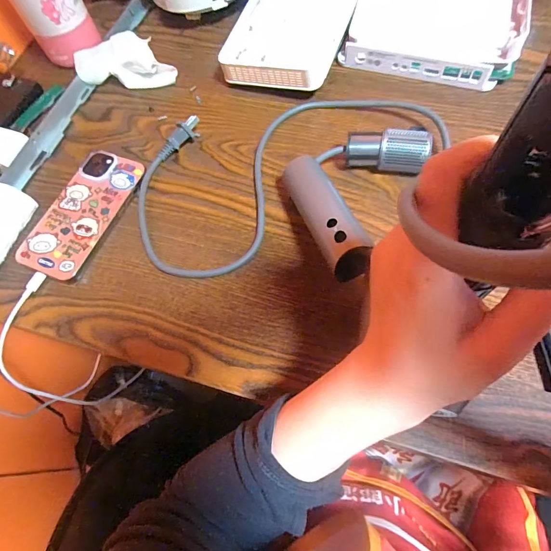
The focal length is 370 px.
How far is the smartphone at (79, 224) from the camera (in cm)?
37.1
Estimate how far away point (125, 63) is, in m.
0.421
